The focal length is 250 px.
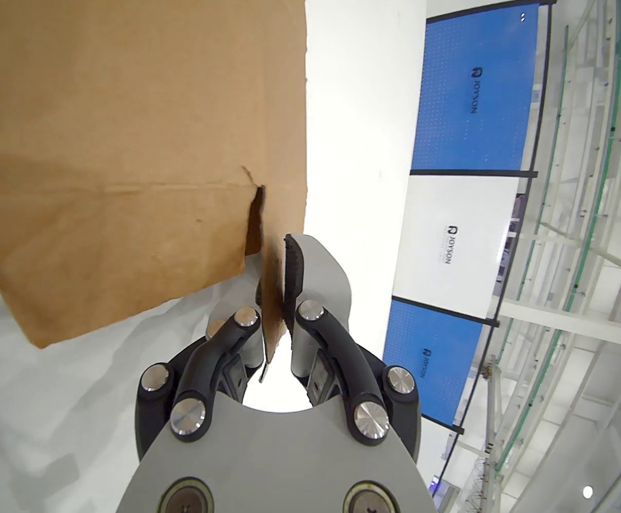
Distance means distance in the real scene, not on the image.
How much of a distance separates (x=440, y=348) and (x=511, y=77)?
2.688m

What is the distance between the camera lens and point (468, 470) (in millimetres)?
4706

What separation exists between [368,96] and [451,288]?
291.7 cm

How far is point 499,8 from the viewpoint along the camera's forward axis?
177.9 centimetres

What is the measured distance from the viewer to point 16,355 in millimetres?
62

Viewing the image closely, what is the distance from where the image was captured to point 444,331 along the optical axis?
2.842 meters

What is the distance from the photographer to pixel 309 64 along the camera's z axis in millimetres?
150

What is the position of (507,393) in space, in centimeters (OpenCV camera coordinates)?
(376.2, 262.8, 479.7)

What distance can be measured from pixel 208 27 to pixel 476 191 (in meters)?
2.797

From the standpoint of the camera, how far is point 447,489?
4.724 m

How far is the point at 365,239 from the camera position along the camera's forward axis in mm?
290

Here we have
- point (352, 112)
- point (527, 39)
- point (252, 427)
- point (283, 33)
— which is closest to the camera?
point (252, 427)

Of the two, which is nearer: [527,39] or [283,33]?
[283,33]

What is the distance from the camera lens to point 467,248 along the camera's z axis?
99.75 inches

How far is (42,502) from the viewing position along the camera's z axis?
7.1 cm

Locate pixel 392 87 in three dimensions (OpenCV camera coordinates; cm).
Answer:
(9.4, -19.6, 28.1)

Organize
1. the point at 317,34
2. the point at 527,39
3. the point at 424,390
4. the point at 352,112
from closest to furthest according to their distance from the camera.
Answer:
the point at 317,34, the point at 352,112, the point at 527,39, the point at 424,390

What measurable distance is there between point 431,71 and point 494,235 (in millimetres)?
1621

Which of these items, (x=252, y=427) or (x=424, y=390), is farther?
(x=424, y=390)

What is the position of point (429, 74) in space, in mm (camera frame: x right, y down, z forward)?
(1085, -1655, 2196)

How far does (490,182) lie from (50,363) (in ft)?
9.383

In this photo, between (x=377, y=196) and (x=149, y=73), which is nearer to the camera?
(x=149, y=73)

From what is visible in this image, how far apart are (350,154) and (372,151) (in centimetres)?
5.7
